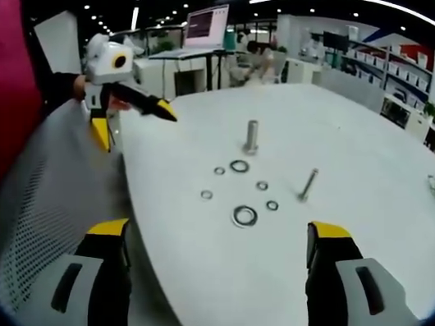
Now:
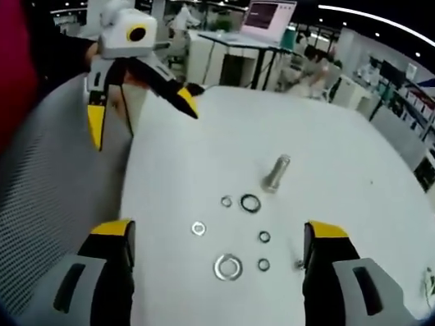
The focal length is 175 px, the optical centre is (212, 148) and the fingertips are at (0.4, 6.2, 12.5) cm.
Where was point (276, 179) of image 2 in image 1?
[253, 142]
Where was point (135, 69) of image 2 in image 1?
[118, 92]
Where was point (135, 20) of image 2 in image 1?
[117, 50]
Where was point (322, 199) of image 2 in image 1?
[300, 149]
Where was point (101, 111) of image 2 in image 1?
[104, 121]
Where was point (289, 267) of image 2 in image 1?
[294, 200]
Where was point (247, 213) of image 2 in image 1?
[240, 173]
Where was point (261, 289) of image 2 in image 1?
[278, 225]
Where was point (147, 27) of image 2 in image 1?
[126, 55]
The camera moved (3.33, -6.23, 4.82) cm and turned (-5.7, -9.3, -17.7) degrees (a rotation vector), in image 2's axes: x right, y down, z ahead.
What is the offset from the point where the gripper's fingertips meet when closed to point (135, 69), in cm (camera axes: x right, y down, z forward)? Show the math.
Same point in image 1: (118, 92)
Lens distortion: large, but it has little effect on this depth
Without the rotation = (118, 92) rotated by (5.7, 9.3, 17.7) degrees = (171, 55)
Shift in x = 171 - 135 = 36 px
Pixels from centre = 171 - 212 = -41 px
Depth = (focal length · move right - pixels from centre · move ahead) / shift = (175 · 3.33 - (-41) · 4.82) / 36 = (582.75 - (-197.62)) / 36 = 780.37 / 36 = 21.7 cm
Right of the camera ≈ -11.1 cm
Down from the camera ≈ -11.4 cm
From the fingertips = (right, down, depth) - fingertips = (-11.1, -11.4, 21.7) - (0.4, 6.2, 12.5) = (-11.5, -17.6, 9.2) cm
Would the fingertips close on that exact spot? no
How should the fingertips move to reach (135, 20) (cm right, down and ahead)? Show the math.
Same point in image 1: (117, 50)
Lens distortion: large, but it has little effect on this depth
Without the rotation = (117, 50) rotated by (5.7, 9.3, 17.7) degrees = (182, 12)
Shift in x = 182 - 135 = 47 px
Pixels from centre = 182 - 212 = -30 px
Depth = (focal length · move right - pixels from centre · move ahead) / shift = (175 · 3.33 - (-30) · 4.82) / 47 = (582.75 - (-144.6)) / 47 = 727.35 / 47 = 15.5 cm
Right of the camera ≈ -9.3 cm
Down from the camera ≈ -15.7 cm
From the fingertips = (right, down, depth) - fingertips = (-9.3, -15.7, 15.5) - (0.4, 6.2, 12.5) = (-9.7, -21.9, 3.0) cm
Would the fingertips close on that exact spot? no
